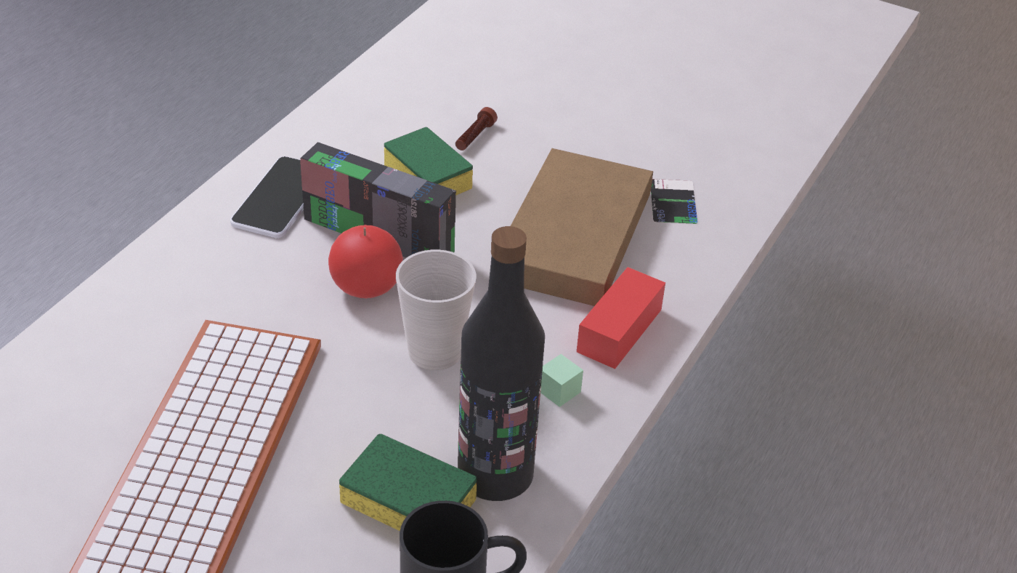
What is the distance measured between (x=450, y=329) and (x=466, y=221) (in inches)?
10.50

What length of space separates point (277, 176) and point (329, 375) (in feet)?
1.138

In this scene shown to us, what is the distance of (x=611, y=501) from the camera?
2287 mm

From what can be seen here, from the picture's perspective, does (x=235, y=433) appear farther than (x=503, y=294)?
Yes

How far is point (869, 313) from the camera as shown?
2660 mm

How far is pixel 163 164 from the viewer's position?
2909 millimetres

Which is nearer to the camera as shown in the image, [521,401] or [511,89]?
[521,401]

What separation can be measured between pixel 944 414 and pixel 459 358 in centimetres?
125.9

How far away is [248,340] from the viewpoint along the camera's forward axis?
150.3cm

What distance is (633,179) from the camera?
1.716 metres

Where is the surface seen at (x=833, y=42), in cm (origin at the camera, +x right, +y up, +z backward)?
(47.1, 35.3, -204.7)

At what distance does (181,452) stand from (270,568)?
16.0cm

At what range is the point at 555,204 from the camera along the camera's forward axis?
5.486ft

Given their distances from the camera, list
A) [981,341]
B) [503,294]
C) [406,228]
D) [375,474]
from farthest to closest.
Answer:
1. [981,341]
2. [406,228]
3. [375,474]
4. [503,294]

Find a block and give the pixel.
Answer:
(620, 318)

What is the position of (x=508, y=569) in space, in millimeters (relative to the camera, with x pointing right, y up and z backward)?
(0, -255, -1273)

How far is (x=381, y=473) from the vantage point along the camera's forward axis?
1.351 meters

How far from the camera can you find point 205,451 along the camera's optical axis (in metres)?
1.383
